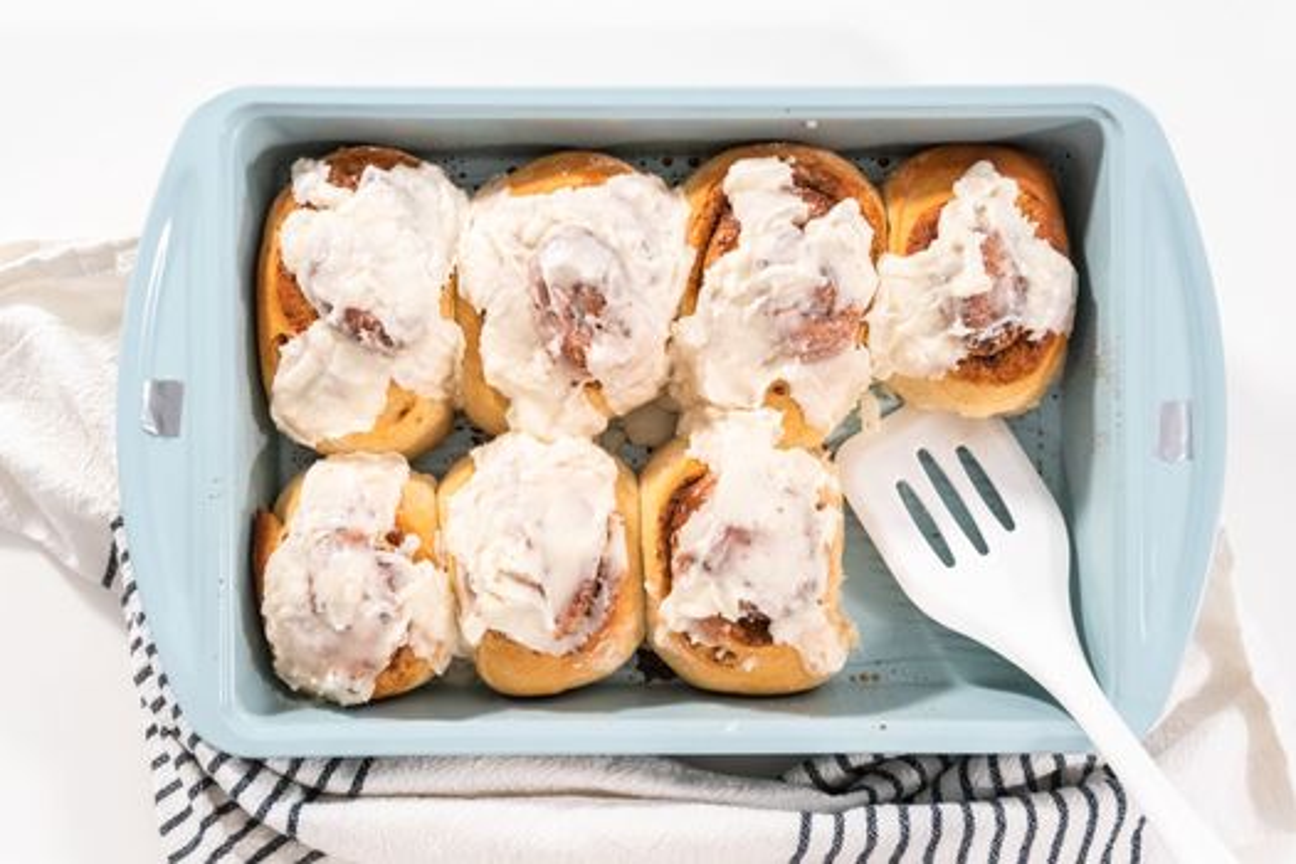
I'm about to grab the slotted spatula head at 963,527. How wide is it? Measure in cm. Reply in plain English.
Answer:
The real width of the slotted spatula head at 963,527 is roughly 6.5 cm.
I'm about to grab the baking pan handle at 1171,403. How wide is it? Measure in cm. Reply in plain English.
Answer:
The real width of the baking pan handle at 1171,403 is roughly 3.2 cm.
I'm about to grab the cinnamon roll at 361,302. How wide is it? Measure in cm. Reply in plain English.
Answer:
The real width of the cinnamon roll at 361,302 is roughly 7.1 cm.
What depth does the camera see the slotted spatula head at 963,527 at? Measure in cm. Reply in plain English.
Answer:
The camera is separated from the slotted spatula head at 963,527 by 102.9 cm.
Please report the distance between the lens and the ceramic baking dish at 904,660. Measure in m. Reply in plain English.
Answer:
The ceramic baking dish at 904,660 lies at roughly 1.042 m from the camera.
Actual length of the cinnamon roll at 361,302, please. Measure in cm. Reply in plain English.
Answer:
The maximum extent of the cinnamon roll at 361,302 is roughly 10.9 cm.
